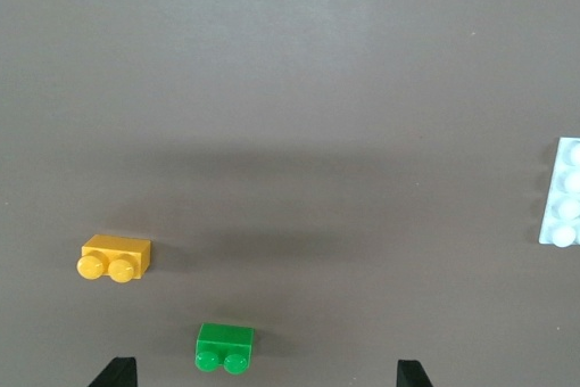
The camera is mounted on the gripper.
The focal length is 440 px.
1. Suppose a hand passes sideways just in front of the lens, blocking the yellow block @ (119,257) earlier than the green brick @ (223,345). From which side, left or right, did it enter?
left
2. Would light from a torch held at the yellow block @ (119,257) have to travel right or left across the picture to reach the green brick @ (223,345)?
right
